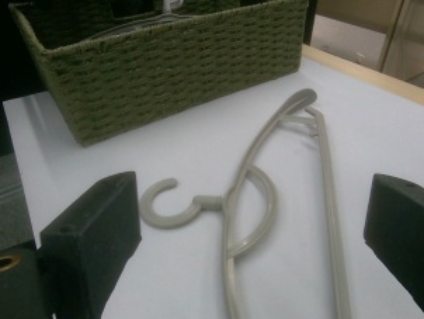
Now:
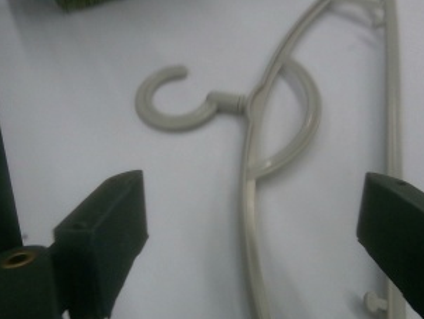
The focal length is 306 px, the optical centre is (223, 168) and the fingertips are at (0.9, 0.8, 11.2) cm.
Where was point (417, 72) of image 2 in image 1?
[346, 165]
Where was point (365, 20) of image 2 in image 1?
[306, 131]
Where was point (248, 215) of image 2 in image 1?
[229, 284]
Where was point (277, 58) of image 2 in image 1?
[243, 165]
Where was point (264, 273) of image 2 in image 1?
out of view
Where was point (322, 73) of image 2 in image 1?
[277, 173]
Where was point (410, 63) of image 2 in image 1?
[341, 160]
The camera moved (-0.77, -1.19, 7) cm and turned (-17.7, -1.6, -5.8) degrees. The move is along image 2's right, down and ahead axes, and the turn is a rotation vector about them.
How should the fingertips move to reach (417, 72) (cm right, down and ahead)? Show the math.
Same point in image 1: (346, 165)
Lens distortion: small
With the camera's turn undone = (346, 165) rotated by (17.7, 1.6, 5.8) degrees = (367, 81)
Parallax in x = 367 − 417 = -50 px
Pixels from centre = 367 − 223 = 144 px
Depth = (focal length × move right − pixels from centre × move ahead) / parallax = (306 × (-0.77) − 144 × 7) / (-50) = (-235.62 − 1008) / (-50) = -1243.62 / (-50) = 24.9 cm
Right of the camera ≈ 16.0 cm
Down from the camera ≈ -7.9 cm
From the fingertips = (right, down, depth) − fingertips = (16.0, -7.9, 24.9) − (0.9, 0.8, 11.2) = (15.1, -8.7, 13.7) cm
If I closed now, would that point be between the fingertips? no
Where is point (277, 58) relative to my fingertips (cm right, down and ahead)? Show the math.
Same point in image 1: (243, 165)
Lens distortion: small
With the camera's turn undone = (243, 165) rotated by (17.7, 1.6, 5.8) degrees = (258, 70)
Parallax in x = 258 − 277 = -19 px
Pixels from centre = 258 − 223 = 35 px
Depth = (focal length × move right − pixels from centre × move ahead) / parallax = (306 × (-0.77) − 35 × 7) / (-19) = (-235.62 − 245) / (-19) = -480.62 / (-19) = 25.3 cm
Right of the camera = (x − centre x) × depth / focal length = (277 − 223) × 25.3 / 306 = 4.5 cm
Down from the camera = (y − centre y) × depth / focal length = (58 − 168) × 25.3 / 306 = -9.1 cm
From the fingertips = (right, down, depth) − fingertips = (4.5, -9.1, 25.3) − (0.9, 0.8, 11.2) = (3.6, -9.9, 14.1) cm
If I closed now, would that point be between the fingertips? no
